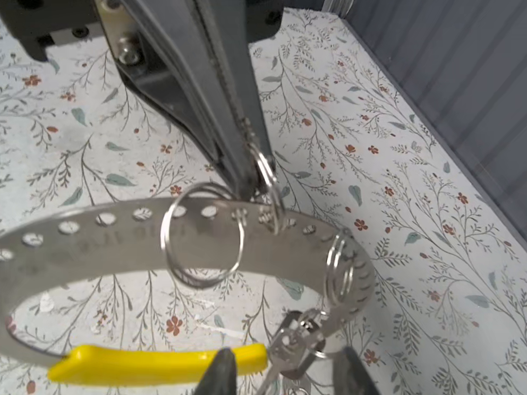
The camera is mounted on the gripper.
Prompt: Is the horizontal gap from the curved yellow plastic segment at [99, 374] to the left edge bigger than half the image width?
Response: no

Prompt: Dragging the curved yellow plastic segment at [99, 374] to the right in the image: toward the centre or away from the centre?
Response: toward the centre

